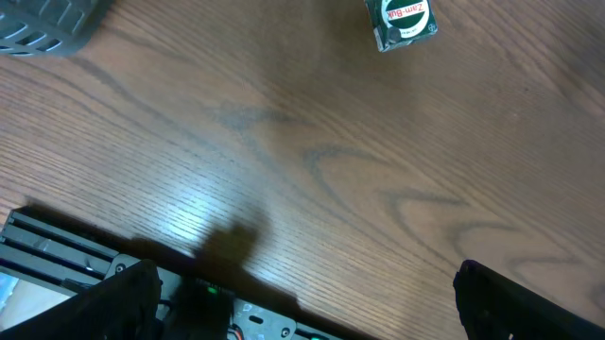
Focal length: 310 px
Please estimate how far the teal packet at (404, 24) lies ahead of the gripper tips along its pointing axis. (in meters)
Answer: 0.288 meters
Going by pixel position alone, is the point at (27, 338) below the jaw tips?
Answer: yes
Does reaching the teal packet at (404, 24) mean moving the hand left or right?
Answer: right
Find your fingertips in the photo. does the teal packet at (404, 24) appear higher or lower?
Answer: higher
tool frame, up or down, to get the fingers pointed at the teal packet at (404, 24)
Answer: up
